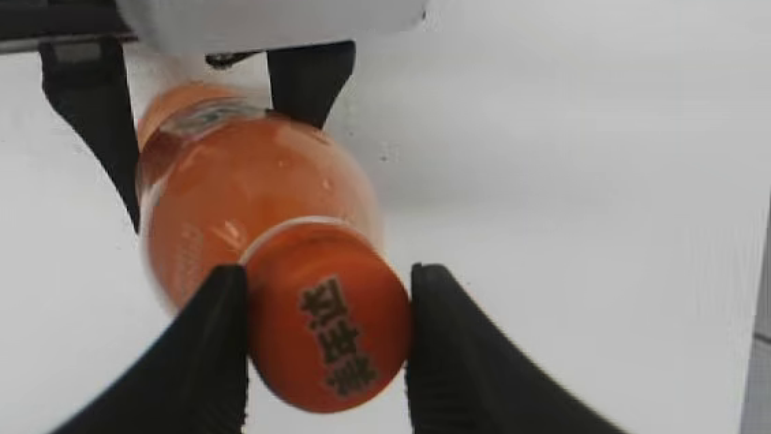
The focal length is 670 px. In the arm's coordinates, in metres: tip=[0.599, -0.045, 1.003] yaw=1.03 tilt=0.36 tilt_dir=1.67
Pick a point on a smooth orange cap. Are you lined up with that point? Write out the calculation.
Smooth orange cap: at (333, 337)
Where the gripper would land: (330, 321)
Error right in the picture ≈ -0.002 m
Error up in the picture ≈ 0.002 m
Picture right, in the arm's axes = (cos(yaw), sin(yaw)) = (cos(1.03), sin(1.03)) = (0.515, 0.857)
Picture up, in the arm's axes = (-sin(yaw), cos(yaw)) = (-0.857, 0.515)
Move = error right * picture right + error up * picture up = -0.002 * (0.515, 0.857) + 0.002 * (-0.857, 0.515) = (-0.003, -0.001) m
New position = tip + move = (0.599, -0.045) + (-0.003, -0.001) = (0.596, -0.046) m
Distance to move = sqrt((-0.003)^2 + (-0.001)^2) = 0.003 m
Lined up (within 0.02 m)? 0.003 < 0.02, so yes
